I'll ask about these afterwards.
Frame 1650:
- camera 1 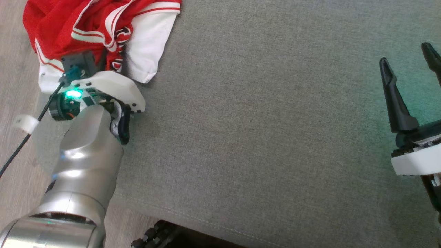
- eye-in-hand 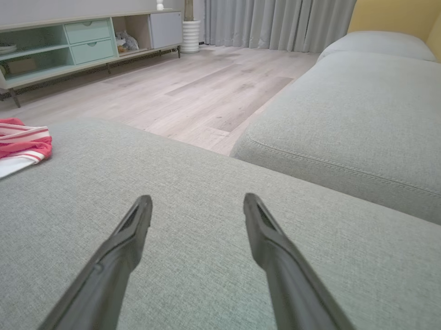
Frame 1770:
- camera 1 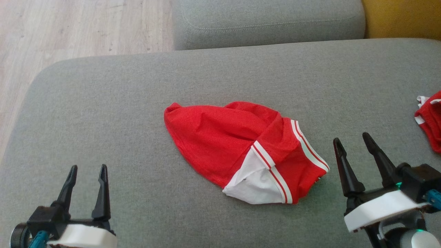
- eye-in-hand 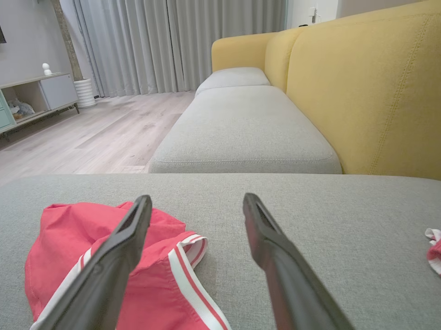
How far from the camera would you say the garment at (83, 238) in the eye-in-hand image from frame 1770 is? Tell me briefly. It's about 26.1 centimetres away.
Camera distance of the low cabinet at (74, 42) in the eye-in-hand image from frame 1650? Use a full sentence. The camera is 175.1 centimetres from the low cabinet at (74, 42) in the eye-in-hand image from frame 1650.
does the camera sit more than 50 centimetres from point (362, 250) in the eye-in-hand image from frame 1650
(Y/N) N
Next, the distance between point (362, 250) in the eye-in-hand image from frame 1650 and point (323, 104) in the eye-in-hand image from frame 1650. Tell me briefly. ~43.1 centimetres
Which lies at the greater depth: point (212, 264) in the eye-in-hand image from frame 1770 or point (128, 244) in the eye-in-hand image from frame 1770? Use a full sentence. I'd go with point (212, 264) in the eye-in-hand image from frame 1770.
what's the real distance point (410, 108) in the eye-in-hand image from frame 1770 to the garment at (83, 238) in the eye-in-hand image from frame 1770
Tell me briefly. Somewhere around 66.0 centimetres.
